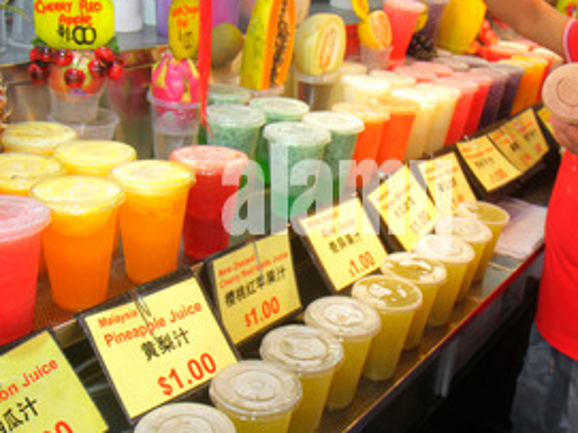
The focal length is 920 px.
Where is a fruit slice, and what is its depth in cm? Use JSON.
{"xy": [269, 39], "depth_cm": 132.5}
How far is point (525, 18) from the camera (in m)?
1.632
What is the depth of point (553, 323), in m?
1.443
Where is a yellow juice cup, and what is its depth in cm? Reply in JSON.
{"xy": [257, 421], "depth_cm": 89.5}
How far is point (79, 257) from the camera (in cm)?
93.4
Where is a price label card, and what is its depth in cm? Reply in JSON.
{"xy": [9, 423], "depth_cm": 82.1}
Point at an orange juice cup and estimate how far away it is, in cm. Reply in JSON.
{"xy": [152, 216], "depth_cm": 99.8}
